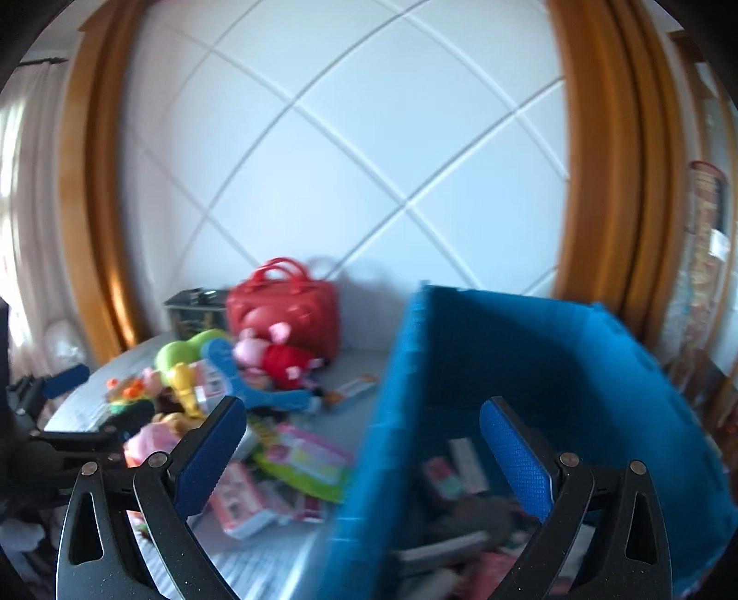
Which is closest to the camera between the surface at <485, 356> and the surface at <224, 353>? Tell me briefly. The surface at <224, 353> is nearer the lens.
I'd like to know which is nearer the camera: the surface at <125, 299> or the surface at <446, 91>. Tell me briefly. The surface at <446, 91> is nearer the lens.
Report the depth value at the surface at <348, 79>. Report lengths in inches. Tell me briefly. Somewhere near 21.1 inches.
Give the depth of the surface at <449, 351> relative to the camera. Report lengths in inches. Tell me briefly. I'd say 22.7 inches.
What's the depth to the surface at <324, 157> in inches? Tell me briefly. 25.3 inches from the camera.
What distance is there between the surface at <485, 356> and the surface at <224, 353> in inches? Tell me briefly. Somewhere around 20.1 inches.
